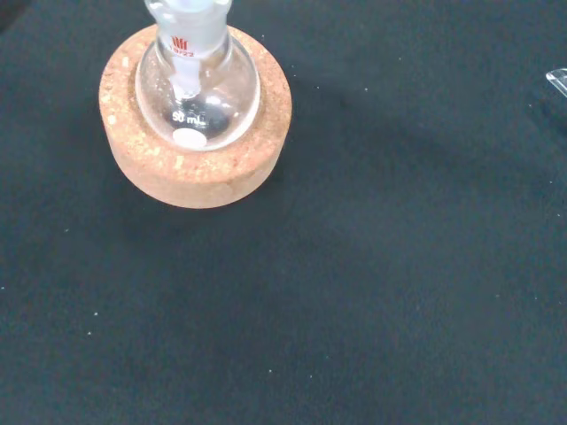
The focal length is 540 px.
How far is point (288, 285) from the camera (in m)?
0.23
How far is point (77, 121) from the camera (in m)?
0.24
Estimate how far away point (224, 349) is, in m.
0.22
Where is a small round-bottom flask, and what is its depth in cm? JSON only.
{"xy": [198, 81], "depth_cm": 19.9}
